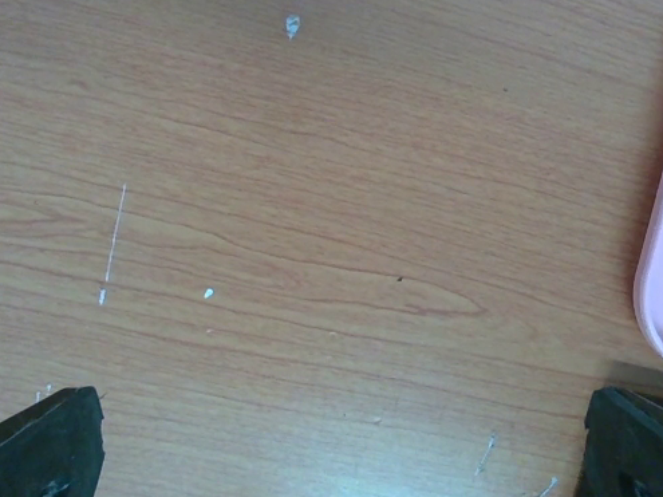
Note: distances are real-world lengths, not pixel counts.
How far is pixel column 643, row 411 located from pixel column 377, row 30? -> 0.163 m.
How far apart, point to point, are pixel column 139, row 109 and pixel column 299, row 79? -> 0.061 m.
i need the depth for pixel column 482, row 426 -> 0.212 m.
